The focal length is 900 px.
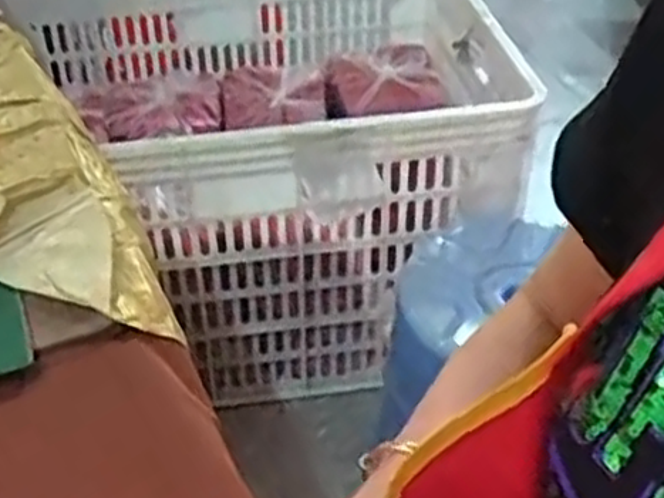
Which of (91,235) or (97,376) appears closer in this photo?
(97,376)

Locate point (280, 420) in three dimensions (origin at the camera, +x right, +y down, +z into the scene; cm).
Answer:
(-6.6, 22.0, 115.5)

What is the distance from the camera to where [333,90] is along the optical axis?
1.35m

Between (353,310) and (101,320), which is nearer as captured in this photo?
(101,320)

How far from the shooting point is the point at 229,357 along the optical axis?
1.14 metres

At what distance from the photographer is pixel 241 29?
4.633ft

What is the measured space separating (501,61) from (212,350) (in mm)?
531

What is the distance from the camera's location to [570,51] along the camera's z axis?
2222mm

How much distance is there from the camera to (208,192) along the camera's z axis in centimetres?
98.1

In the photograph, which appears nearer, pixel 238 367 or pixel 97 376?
pixel 97 376

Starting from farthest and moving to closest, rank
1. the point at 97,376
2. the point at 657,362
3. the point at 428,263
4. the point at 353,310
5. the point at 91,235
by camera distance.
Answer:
1. the point at 353,310
2. the point at 428,263
3. the point at 91,235
4. the point at 97,376
5. the point at 657,362

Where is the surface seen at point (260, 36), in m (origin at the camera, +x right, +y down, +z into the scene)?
(-0.113, -0.336, 1.420)

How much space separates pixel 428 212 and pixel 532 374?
0.78 m

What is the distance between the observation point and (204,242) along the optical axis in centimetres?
103.5

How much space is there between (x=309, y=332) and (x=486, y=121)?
1.141 feet

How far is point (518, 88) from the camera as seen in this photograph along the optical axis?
119.6cm

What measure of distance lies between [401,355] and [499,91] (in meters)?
0.40

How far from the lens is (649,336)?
245 mm

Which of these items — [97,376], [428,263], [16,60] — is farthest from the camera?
[428,263]

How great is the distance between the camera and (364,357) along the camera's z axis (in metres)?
1.19

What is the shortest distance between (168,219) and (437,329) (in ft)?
1.08

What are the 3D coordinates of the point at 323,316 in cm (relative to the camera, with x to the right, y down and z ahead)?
(-1.1, 8.5, 113.4)

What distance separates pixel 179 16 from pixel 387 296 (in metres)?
0.58
